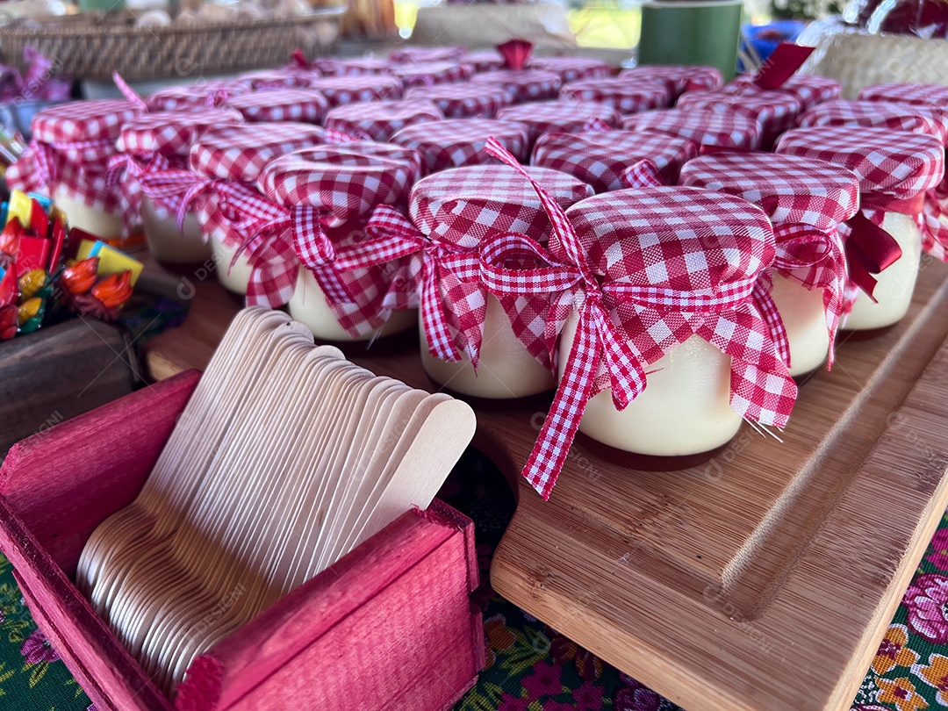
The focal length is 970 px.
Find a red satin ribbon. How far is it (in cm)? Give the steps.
Location: (781, 66)
Endpoints: (757, 85), (810, 46)
Size in the image = √((810 − 757)² + (85 − 46)²) = 66 px
Real size ≈ 3.4 cm
Depth = focal length × real size ÷ size in the image = 970 × 3.4 ÷ 66 = 50.0 cm
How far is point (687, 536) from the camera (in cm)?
30.8
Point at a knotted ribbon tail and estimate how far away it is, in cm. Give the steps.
Location: (564, 412)
Endpoints: (537, 491), (587, 311)
Size in the image = √((587 − 537)² + (491 − 311)²) = 187 px
Real size ≈ 5.9 cm
Depth = focal length × real size ÷ size in the image = 970 × 5.9 ÷ 187 = 30.6 cm
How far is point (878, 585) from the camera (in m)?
0.285
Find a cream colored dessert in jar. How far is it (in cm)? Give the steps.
Location: (670, 321)
Endpoints: (662, 187), (675, 467)
Size in the image = √((675 − 662)² + (467 − 187)²) = 280 px
Real size ≈ 8.6 cm
Depth = focal length × real size ÷ size in the image = 970 × 8.6 ÷ 280 = 29.8 cm
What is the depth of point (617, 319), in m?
0.299
